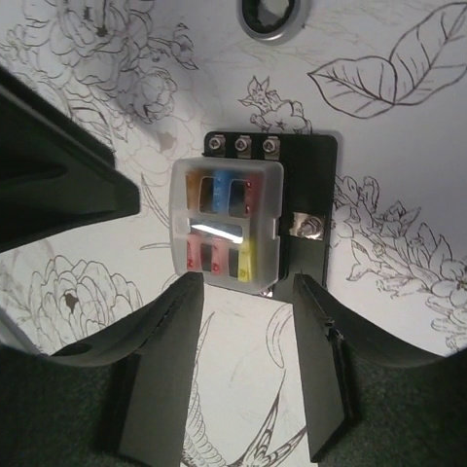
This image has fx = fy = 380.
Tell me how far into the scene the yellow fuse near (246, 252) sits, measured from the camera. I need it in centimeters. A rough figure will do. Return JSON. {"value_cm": 17}
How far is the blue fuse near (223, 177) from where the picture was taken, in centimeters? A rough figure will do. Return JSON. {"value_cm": 17}
